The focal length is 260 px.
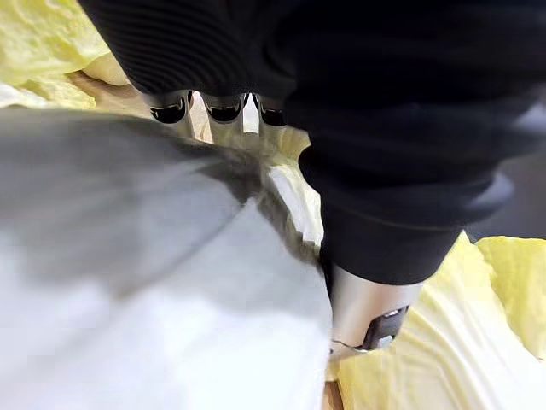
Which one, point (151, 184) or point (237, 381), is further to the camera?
point (151, 184)

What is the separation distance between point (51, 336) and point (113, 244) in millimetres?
24

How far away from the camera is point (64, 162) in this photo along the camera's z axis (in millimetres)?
82

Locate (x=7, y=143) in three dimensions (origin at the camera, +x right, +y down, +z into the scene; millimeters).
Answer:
(-85, -22, 80)

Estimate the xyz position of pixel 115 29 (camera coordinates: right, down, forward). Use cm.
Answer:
(-4.2, -4.8, 6.7)

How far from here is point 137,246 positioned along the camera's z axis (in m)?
0.071

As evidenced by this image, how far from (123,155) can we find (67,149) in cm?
1.6

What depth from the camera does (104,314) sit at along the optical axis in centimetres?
5.8

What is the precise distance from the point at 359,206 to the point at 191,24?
0.059 m

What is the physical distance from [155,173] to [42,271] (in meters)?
0.042

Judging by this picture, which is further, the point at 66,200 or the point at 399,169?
the point at 66,200

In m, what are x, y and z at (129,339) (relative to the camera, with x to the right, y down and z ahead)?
(-0.033, 0.027, 0.056)

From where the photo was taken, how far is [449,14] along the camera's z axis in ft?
0.123

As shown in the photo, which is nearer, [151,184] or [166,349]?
[166,349]

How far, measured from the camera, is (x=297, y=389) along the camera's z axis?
6.1 cm

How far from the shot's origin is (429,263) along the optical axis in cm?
6.5

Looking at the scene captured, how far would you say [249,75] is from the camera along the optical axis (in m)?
0.073

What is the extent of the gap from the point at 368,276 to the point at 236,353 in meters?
0.038

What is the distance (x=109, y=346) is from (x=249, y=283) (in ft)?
0.111

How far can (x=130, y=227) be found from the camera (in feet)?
0.244

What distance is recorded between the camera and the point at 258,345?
0.063 m
